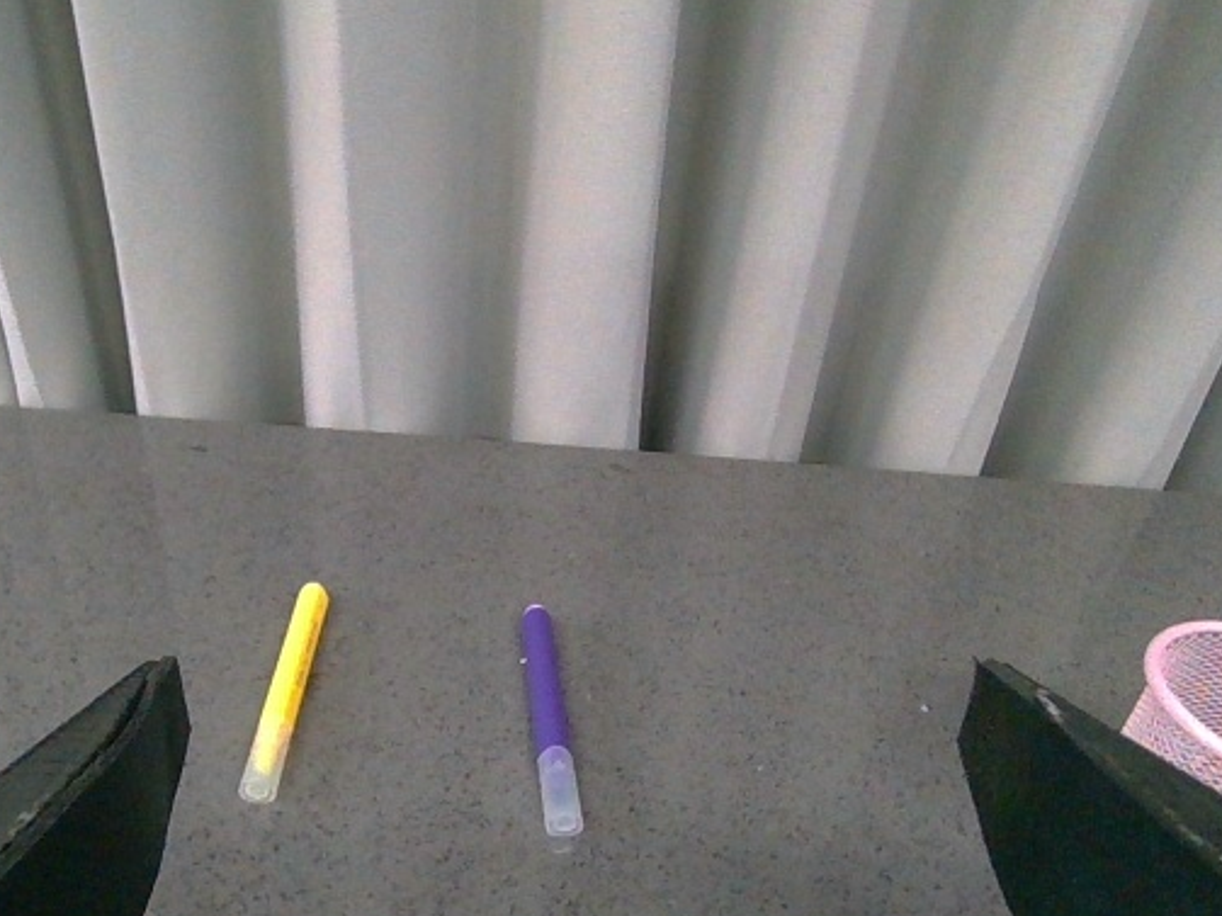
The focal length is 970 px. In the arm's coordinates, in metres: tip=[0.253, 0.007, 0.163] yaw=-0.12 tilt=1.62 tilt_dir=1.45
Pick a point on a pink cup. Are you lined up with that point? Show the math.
Pink cup: at (1198, 700)
Where the gripper would land, going straight down: below the image
Error right in the image: about 0.273 m
Error up in the image: about 0.205 m
Image right, in the arm's axes = (cos(yaw), sin(yaw)) = (cos(-0.12), sin(-0.12)) = (0.993, -0.120)
Image up, in the arm's axes = (-sin(yaw), cos(yaw)) = (0.120, 0.993)
Move = error right * image right + error up * image up = 0.273 * (0.993, -0.120) + 0.205 * (0.120, 0.993) = (0.296, 0.171) m
New position = tip + move = (0.253, 0.007) + (0.296, 0.171) = (0.549, 0.178) m
Distance to move = sqrt(0.296^2 + 0.171^2) = 0.342 m
Lined up (within 0.02 m)? 0.342 >= 0.02, so no
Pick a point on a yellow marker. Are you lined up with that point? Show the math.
Yellow marker: at (285, 686)
Where the gripper would land, going straight down: below the image
Error right in the image: about -0.085 m
Error up in the image: about 0.270 m
Image right, in the arm's axes = (cos(yaw), sin(yaw)) = (cos(-0.12), sin(-0.12)) = (0.993, -0.120)
Image up, in the arm's axes = (-sin(yaw), cos(yaw)) = (0.120, 0.993)
Move = error right * image right + error up * image up = -0.085 * (0.993, -0.120) + 0.270 * (0.120, 0.993) = (-0.052, 0.278) m
New position = tip + move = (0.253, 0.007) + (-0.052, 0.278) = (0.201, 0.285) m
Distance to move = sqrt((-0.052)^2 + 0.278^2) = 0.283 m
Lined up (within 0.02 m)? 0.283 >= 0.02, so no
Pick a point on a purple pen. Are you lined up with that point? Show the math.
Purple pen: at (545, 710)
Where the gripper would land, going straight down: below the image
Error right in the image: about 0.032 m
Error up in the image: about 0.262 m
Image right, in the arm's axes = (cos(yaw), sin(yaw)) = (cos(-0.12), sin(-0.12)) = (0.993, -0.120)
Image up, in the arm's axes = (-sin(yaw), cos(yaw)) = (0.120, 0.993)
Move = error right * image right + error up * image up = 0.032 * (0.993, -0.120) + 0.262 * (0.120, 0.993) = (0.063, 0.256) m
New position = tip + move = (0.253, 0.007) + (0.063, 0.256) = (0.316, 0.263) m
Distance to move = sqrt(0.063^2 + 0.256^2) = 0.264 m
Lined up (within 0.02 m)? 0.264 >= 0.02, so no
